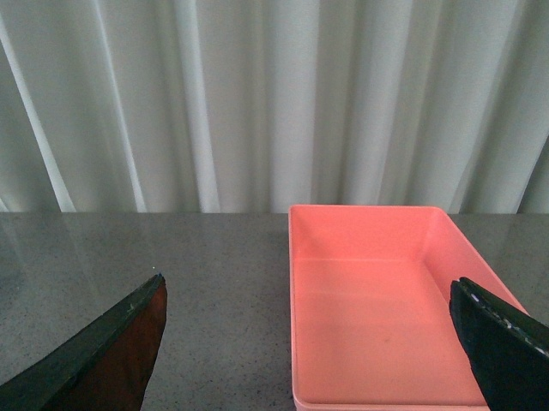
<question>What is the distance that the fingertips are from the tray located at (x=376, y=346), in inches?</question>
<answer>14.2</answer>
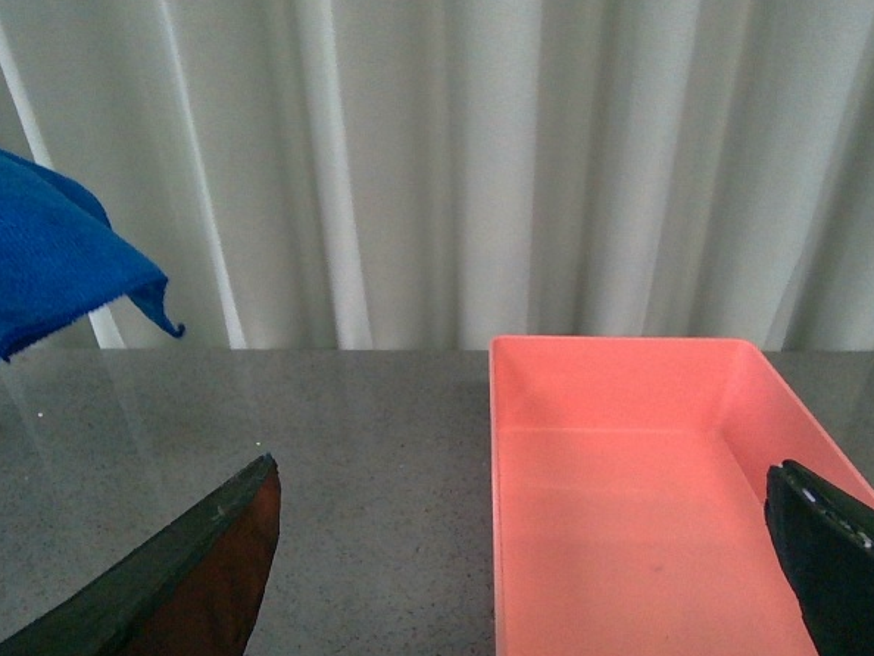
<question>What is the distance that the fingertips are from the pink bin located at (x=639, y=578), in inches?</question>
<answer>14.2</answer>
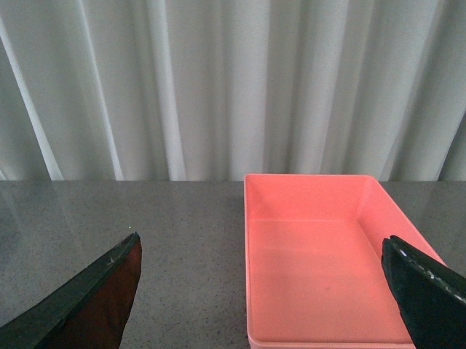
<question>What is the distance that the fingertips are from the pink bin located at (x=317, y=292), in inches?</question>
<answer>14.3</answer>
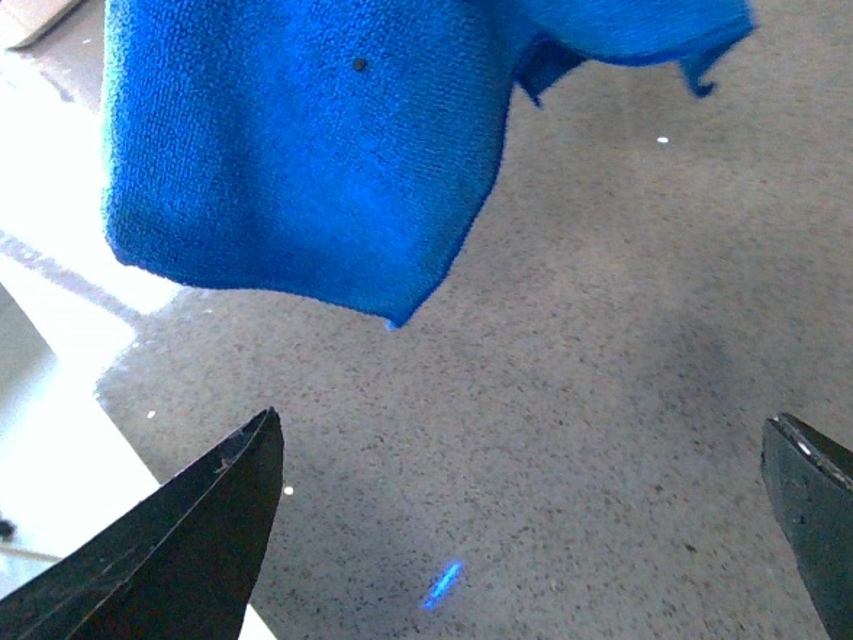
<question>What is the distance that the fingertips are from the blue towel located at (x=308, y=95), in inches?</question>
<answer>5.7</answer>
